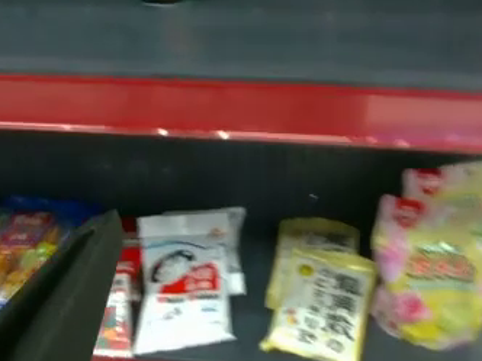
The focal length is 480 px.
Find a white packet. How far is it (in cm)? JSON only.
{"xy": [188, 280], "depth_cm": 71.0}
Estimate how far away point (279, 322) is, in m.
0.679
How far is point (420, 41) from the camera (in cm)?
38.8
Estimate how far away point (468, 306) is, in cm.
62.3
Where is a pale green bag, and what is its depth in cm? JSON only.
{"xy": [443, 274], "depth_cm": 60.7}
